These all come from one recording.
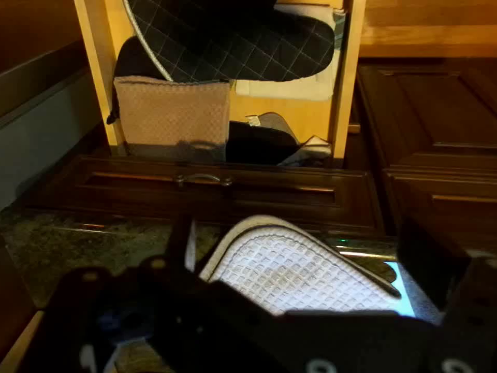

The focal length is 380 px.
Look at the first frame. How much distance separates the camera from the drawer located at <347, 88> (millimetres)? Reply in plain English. The drawer located at <347, 88> appears at a camera distance of 614 mm.
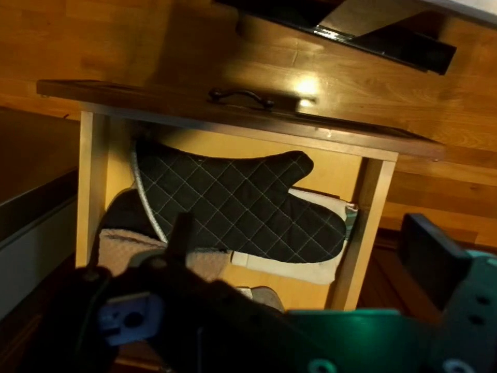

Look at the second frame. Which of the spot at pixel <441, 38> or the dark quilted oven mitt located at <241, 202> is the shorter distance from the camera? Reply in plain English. Looking at the spot at pixel <441, 38> and the dark quilted oven mitt located at <241, 202>, the camera sits closer to the dark quilted oven mitt located at <241, 202>.
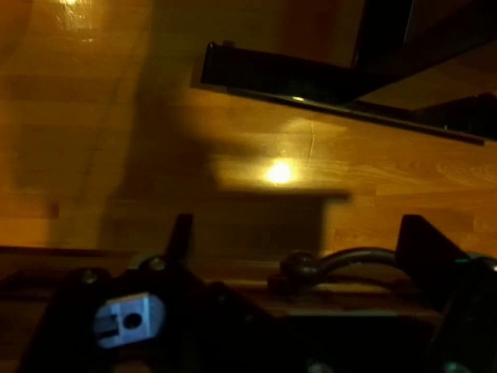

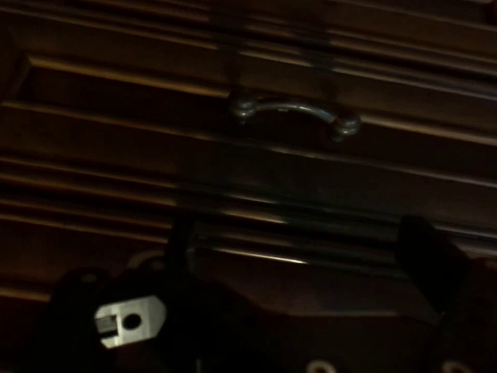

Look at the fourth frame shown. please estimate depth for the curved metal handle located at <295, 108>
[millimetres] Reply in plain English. Looking through the camera, the curved metal handle located at <295, 108> is about 283 mm away.
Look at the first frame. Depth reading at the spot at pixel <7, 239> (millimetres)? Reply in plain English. The spot at pixel <7, 239> sits 533 mm from the camera.
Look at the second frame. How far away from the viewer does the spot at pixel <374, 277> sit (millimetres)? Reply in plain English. From the lens, the spot at pixel <374, 277> is about 846 mm away.
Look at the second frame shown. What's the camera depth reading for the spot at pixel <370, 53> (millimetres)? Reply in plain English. In camera coordinates, the spot at pixel <370, 53> has a depth of 1074 mm.
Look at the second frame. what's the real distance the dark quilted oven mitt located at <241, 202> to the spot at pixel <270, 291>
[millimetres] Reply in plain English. The 3D distance between the dark quilted oven mitt located at <241, 202> and the spot at pixel <270, 291> comes to 182 mm.
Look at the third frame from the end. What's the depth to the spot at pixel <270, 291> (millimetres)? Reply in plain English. In camera coordinates, the spot at pixel <270, 291> has a depth of 657 mm.
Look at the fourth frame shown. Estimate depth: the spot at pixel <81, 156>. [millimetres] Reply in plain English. Looking through the camera, the spot at pixel <81, 156> is about 246 mm away.
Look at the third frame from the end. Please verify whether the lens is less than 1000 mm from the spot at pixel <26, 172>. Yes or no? yes
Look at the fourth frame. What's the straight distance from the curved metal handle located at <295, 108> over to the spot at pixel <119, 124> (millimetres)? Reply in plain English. The vector from the curved metal handle located at <295, 108> to the spot at pixel <119, 124> has a length of 128 mm.
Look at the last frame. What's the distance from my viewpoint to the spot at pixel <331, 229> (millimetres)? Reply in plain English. Looking through the camera, the spot at pixel <331, 229> is about 257 mm away.
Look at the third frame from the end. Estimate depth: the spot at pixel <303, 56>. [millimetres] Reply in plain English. The camera's distance to the spot at pixel <303, 56> comes out to 1084 mm.
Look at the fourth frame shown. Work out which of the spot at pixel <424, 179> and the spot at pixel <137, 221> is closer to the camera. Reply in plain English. Of the spot at pixel <424, 179> and the spot at pixel <137, 221>, the camera is closer to the spot at pixel <137, 221>.
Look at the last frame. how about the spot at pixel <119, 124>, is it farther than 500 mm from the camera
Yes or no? no
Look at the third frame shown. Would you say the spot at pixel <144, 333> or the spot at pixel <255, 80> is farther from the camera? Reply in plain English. Of the spot at pixel <144, 333> and the spot at pixel <255, 80>, the more distant from the viewpoint is the spot at pixel <255, 80>.
